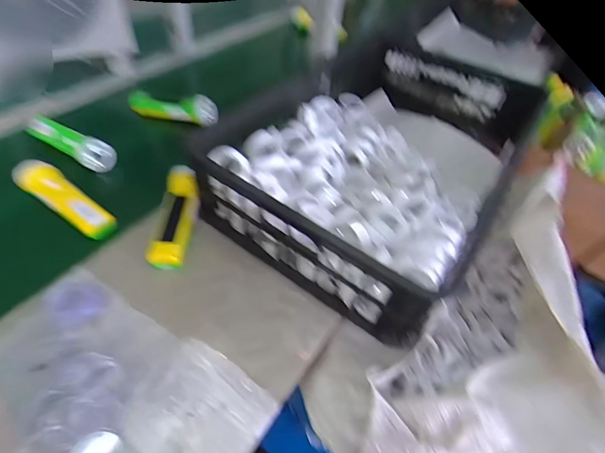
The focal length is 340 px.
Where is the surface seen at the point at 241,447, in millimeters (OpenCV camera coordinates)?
(-64, 231, 356)

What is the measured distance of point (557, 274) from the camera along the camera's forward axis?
51.9cm

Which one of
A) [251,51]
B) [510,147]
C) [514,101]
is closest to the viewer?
[510,147]

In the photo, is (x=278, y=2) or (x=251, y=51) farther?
(x=278, y=2)

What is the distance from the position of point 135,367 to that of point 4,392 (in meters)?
0.129

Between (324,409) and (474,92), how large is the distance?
26.42 inches

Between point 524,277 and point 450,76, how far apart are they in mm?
432

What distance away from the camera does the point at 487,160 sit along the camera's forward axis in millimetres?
605

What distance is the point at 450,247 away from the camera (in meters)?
0.456

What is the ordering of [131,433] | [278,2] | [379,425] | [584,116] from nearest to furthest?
[131,433] → [379,425] → [584,116] → [278,2]

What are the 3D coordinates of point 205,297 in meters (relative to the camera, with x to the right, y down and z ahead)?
(-0.127, 0.093, 0.446)

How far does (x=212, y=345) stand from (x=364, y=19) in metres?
1.619

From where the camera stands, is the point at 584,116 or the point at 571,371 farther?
the point at 584,116

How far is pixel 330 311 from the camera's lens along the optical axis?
0.459 meters

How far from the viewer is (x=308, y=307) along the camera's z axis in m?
0.455

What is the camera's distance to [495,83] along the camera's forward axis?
0.680m

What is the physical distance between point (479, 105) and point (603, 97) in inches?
17.71

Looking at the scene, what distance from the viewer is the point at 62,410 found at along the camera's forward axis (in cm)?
35.1

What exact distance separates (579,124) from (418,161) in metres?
0.535

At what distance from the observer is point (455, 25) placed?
1.081m

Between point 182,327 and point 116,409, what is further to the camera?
point 182,327

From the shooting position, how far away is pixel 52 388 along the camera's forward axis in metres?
0.366

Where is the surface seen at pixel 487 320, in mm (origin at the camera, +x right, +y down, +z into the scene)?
(322, 164, 595)
